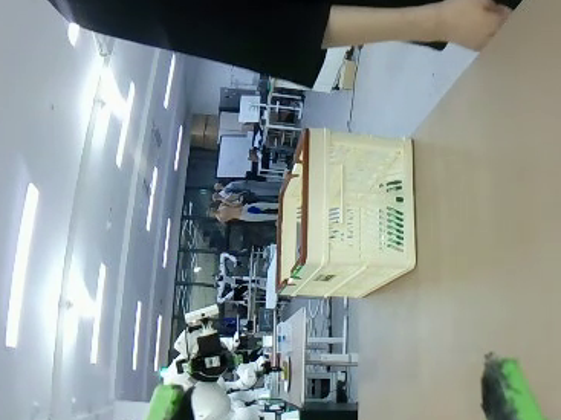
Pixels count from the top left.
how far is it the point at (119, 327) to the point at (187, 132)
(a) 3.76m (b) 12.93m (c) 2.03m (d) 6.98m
(c) 2.03m
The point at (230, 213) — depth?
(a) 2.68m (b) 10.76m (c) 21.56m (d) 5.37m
(d) 5.37m
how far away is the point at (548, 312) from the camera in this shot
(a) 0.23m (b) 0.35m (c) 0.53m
(c) 0.53m
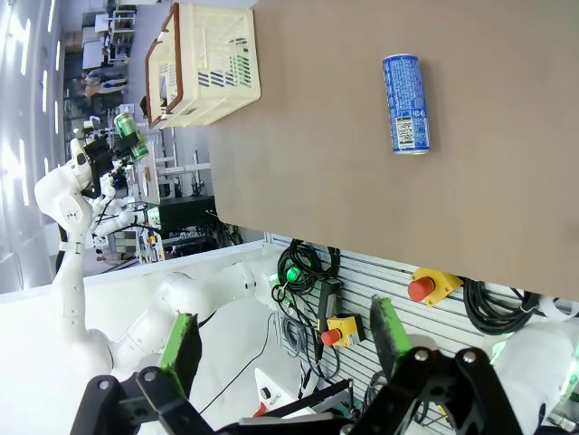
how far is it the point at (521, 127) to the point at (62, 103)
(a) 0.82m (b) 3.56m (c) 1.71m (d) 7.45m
(d) 7.45m
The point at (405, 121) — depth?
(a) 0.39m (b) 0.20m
(a) 0.39m
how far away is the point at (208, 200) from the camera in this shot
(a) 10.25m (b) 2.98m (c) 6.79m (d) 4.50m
(b) 2.98m
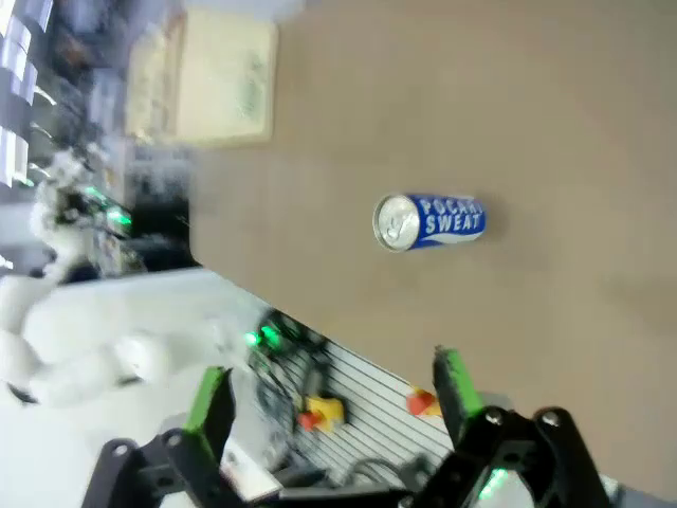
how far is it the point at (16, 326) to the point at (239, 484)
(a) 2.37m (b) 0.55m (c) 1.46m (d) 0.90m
(d) 0.90m
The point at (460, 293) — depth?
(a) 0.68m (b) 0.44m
(b) 0.44m
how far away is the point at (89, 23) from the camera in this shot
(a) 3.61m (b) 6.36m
(a) 3.61m
